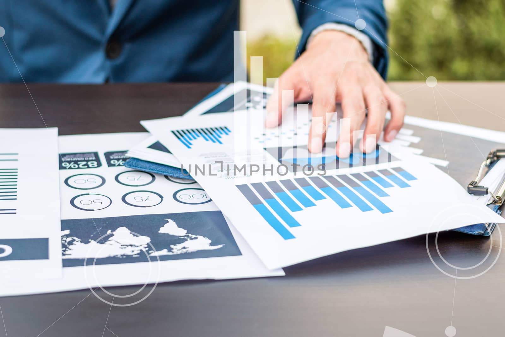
<question>the depth at the white shirt cuff?</question>
<answer>75.4 cm</answer>
<question>What's the difference between how far pixel 160,27 is and how far pixel 267,289 is from the camera?</question>
<answer>43.1 cm</answer>
<question>In this picture, how far from the camera is pixel 299,264?</question>
<answer>41.2 cm</answer>
